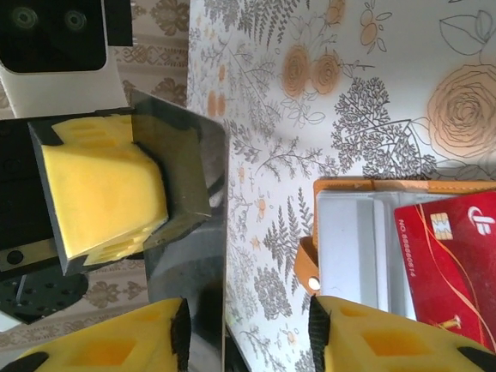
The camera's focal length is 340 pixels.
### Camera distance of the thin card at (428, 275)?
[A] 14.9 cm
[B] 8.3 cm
A

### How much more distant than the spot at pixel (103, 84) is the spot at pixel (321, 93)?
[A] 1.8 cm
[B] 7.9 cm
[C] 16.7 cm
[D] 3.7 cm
B

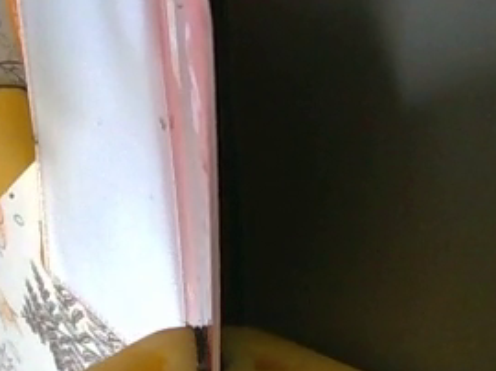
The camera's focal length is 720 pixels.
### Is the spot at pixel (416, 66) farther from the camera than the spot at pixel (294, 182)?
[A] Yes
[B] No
B

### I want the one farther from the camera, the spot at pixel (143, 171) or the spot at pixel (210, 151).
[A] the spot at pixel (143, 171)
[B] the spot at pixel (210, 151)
A

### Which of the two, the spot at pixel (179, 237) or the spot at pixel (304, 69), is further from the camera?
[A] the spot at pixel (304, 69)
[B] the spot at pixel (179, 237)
B

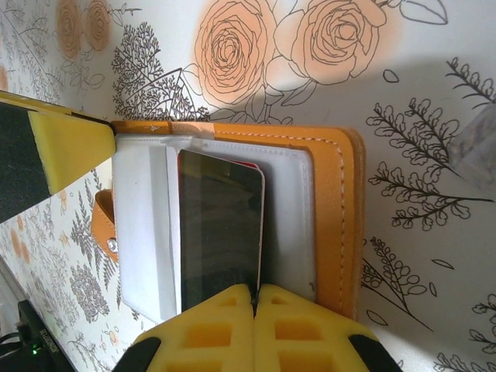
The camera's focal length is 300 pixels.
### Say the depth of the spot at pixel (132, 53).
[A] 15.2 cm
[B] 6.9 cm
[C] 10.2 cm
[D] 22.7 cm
A

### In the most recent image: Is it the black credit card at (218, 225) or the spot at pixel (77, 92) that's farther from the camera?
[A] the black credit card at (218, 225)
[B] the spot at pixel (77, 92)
B

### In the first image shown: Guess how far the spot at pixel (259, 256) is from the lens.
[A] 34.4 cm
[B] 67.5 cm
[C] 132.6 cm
A

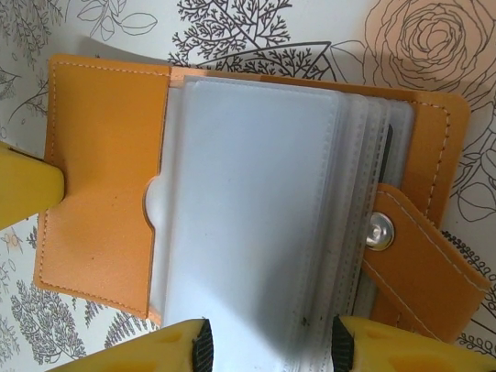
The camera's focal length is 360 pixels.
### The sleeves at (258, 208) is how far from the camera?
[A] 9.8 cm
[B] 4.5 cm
A

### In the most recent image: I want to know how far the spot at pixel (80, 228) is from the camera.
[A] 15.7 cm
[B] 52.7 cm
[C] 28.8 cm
A

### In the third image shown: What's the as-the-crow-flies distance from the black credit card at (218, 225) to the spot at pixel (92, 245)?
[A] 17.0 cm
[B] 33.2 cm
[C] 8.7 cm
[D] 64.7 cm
A

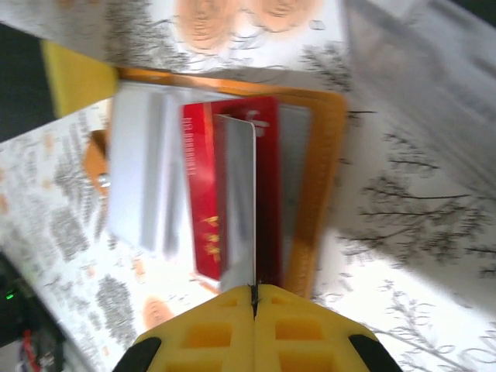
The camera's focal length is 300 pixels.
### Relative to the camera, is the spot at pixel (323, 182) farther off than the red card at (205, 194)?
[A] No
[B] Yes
A

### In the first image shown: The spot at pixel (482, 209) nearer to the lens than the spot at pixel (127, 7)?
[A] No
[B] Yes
B

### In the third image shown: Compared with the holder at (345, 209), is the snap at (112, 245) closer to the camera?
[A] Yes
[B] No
B

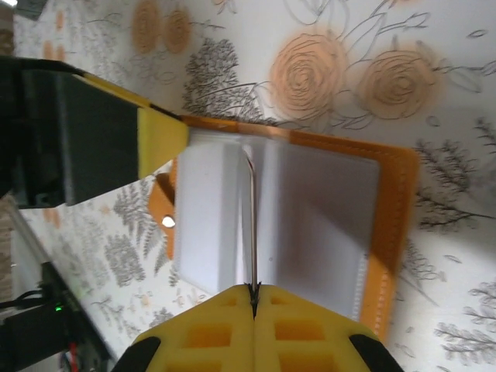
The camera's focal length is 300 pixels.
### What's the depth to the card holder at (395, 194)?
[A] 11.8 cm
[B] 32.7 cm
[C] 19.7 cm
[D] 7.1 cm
A

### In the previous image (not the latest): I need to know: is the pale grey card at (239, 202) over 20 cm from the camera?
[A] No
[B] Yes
A

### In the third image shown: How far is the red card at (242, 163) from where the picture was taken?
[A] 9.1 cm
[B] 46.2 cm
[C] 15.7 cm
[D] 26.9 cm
A

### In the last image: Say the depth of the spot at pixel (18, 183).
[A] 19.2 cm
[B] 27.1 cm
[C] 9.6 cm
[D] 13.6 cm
D

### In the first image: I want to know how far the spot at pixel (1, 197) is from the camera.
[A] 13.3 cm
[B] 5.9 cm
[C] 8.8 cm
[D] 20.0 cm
A

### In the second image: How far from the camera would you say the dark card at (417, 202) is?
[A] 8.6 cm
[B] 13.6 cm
A

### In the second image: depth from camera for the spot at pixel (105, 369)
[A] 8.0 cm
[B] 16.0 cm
A

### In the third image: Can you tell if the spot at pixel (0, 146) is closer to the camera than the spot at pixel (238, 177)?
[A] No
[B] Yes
A

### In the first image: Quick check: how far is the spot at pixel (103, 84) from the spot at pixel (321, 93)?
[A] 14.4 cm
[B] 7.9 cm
A

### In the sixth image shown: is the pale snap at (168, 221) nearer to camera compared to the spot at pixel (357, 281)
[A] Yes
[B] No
B

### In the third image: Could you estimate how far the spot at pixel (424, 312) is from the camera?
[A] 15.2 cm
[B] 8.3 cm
B

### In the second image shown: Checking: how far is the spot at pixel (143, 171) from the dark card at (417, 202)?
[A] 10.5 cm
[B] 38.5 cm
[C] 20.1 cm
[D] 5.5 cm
D

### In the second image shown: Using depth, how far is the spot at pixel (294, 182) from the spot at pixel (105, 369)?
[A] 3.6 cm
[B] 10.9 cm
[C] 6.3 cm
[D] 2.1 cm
A

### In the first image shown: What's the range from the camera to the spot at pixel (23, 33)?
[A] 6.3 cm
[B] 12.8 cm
B

